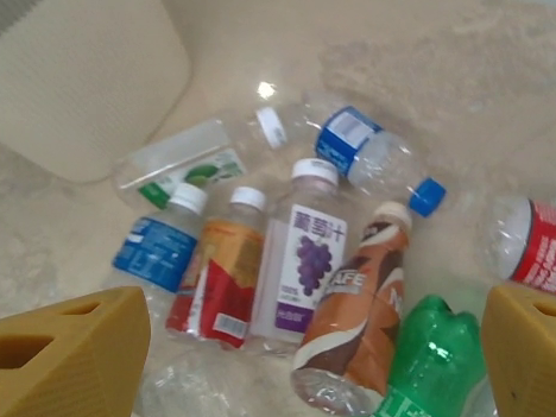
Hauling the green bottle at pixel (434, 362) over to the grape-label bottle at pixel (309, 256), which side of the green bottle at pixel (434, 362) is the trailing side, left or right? Right
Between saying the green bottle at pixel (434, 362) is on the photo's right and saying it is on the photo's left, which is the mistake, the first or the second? The second
